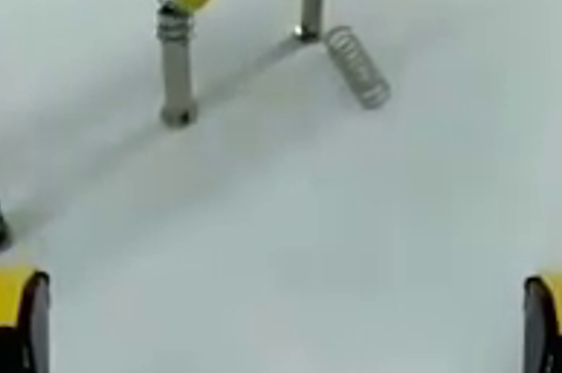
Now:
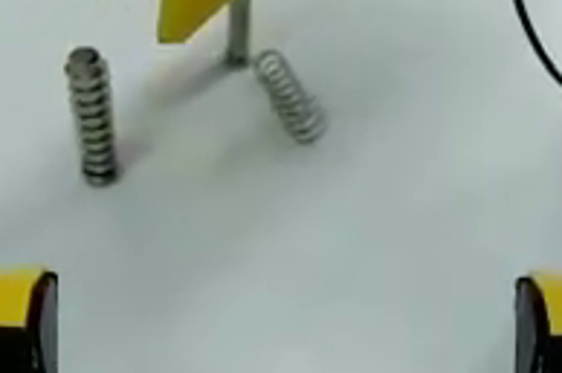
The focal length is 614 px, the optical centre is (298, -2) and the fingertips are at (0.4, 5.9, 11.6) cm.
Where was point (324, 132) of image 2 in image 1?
[387, 99]
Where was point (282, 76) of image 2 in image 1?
[351, 49]
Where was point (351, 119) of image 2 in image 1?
[413, 89]
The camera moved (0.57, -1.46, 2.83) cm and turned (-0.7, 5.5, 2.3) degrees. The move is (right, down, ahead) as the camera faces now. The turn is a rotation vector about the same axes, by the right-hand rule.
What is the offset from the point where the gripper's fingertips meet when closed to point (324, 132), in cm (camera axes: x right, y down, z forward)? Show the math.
Match in image 1: (387, 99)
Lens distortion: small
Without the rotation = (387, 99) rotated by (0.7, -5.5, -2.3) degrees = (331, 88)
Disparity in y = 88 − 132 = -44 px
Pixels from centre = 88 − (-2) = 90 px
Depth = (focal length × move down − pixels from centre × move ahead) / disparity = (614 × (-1.46) − 90 × 2.83) / (-44) = (-896.44 − 254.7) / (-44) = -1151.14 / (-44) = 26.2 cm
Right of the camera = (x − centre x) × depth / focal length = (324 − 298) × 26.2 / 614 = 1.1 cm
Down from the camera = (y − centre y) × depth / focal length = (132 − (-2)) × 26.2 / 614 = 5.7 cm
Offset = (right, down, depth) − fingertips = (1.1, 5.7, 26.2) − (0.4, 5.9, 11.6) = (0.7, -0.2, 14.6) cm
Between the fingers? no
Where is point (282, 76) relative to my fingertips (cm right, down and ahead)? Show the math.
Match in image 1: (351, 49)
Lens distortion: small
Without the rotation = (351, 49) rotated by (0.7, -5.5, -2.3) degrees = (294, 40)
Disparity in y = 40 − 76 = -36 px
Pixels from centre = 40 − (-2) = 42 px
Depth = (focal length × move down − pixels from centre × move ahead) / disparity = (614 × (-1.46) − 42 × 2.83) / (-36) = (-896.44 − 118.86) / (-36) = -1015.3 / (-36) = 28.2 cm
Right of the camera = (x − centre x) × depth / focal length = (282 − 298) × 28.2 / 614 = -0.7 cm
Down from the camera = (y − centre y) × depth / focal length = (76 − (-2)) × 28.2 / 614 = 3.6 cm
Offset = (right, down, depth) − fingertips = (-0.7, 3.6, 28.2) − (0.4, 5.9, 11.6) = (-1.1, -2.3, 16.6) cm
Between the fingers? no
